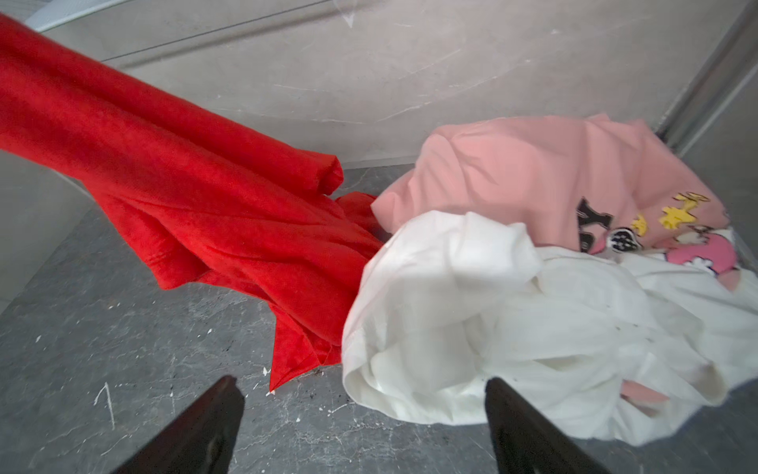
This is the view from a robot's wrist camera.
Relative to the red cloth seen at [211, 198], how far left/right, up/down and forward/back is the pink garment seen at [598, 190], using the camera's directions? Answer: right 0.32 metres, up 0.02 metres and forward 0.08 metres
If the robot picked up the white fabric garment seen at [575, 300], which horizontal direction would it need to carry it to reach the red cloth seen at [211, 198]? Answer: left
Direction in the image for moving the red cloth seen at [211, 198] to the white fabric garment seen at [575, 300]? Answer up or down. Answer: down
